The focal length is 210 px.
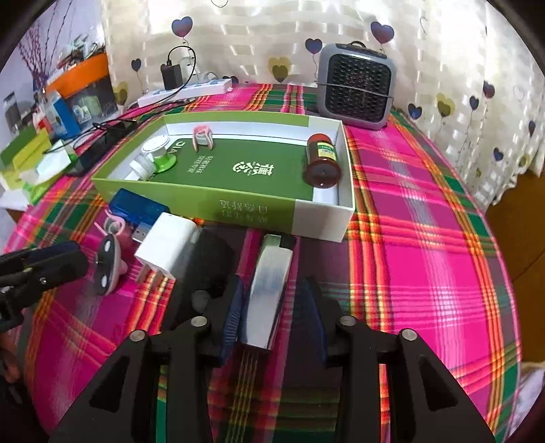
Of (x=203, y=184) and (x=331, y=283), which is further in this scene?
(x=203, y=184)

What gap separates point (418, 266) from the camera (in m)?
0.132

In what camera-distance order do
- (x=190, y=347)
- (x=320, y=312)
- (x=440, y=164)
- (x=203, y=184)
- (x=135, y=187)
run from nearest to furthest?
(x=190, y=347) < (x=320, y=312) < (x=135, y=187) < (x=203, y=184) < (x=440, y=164)

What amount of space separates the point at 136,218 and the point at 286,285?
12.4cm

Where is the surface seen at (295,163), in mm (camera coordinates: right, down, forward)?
(25, -66, 205)

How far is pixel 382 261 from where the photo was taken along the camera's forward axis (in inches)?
5.39

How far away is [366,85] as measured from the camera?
8.78 inches

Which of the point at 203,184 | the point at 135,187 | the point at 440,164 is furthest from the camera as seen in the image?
the point at 440,164

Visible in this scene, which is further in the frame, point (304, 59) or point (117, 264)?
point (304, 59)

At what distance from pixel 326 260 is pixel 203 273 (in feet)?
0.263

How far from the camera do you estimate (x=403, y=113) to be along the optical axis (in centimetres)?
39.0

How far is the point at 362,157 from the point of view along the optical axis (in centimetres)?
22.1

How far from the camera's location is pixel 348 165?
15.3cm

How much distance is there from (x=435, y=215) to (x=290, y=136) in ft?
0.615

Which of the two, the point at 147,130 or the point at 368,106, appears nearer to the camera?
the point at 147,130

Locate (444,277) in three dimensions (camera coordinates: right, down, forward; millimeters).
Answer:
(141, 40, 125)

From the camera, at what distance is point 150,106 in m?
0.394

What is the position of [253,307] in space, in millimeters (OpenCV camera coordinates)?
(-10, 44, 110)

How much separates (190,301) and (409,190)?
0.225 m

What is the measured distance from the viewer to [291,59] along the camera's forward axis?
0.398 metres

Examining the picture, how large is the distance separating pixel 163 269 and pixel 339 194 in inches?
5.79

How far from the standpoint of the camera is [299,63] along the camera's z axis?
0.404m

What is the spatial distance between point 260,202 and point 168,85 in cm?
50.2
